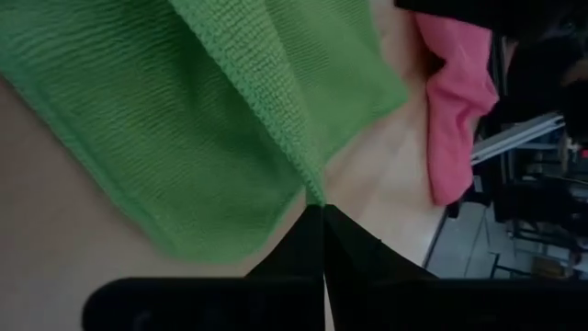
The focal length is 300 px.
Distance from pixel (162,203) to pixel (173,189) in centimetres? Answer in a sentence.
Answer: The distance of pixel (173,189) from pixel (162,203) is about 0.7 cm.
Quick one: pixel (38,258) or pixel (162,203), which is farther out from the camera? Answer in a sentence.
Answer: Looking at pixel (162,203) and pixel (38,258), the one further back is pixel (162,203).
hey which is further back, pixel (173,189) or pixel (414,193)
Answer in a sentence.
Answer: As for pixel (173,189) and pixel (414,193), the farther away is pixel (414,193).
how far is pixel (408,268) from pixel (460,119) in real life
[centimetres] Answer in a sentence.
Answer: The distance separating pixel (460,119) and pixel (408,268) is roughly 30.1 cm.
